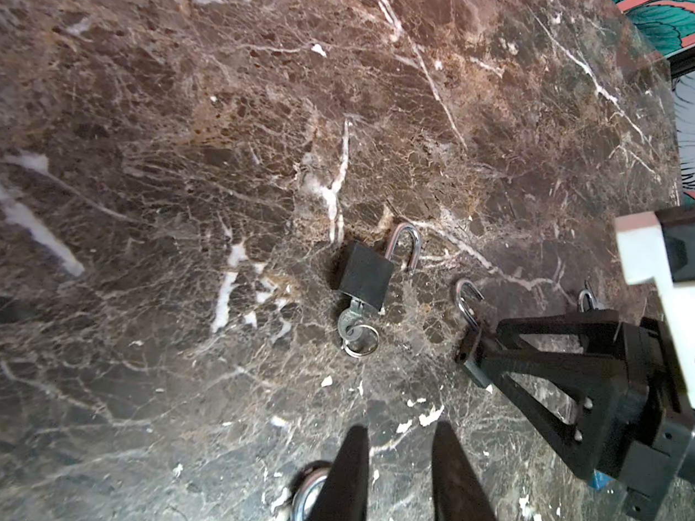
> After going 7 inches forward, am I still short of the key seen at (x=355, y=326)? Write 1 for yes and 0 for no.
0
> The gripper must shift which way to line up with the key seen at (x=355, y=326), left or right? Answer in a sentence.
To grasp the key seen at (x=355, y=326), the jaws have to slide left.
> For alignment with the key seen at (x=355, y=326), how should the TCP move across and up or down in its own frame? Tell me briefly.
Shift 0.8 inches left and 1.9 inches down.
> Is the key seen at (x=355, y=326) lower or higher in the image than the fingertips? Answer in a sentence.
The key seen at (x=355, y=326) is higher in the image.
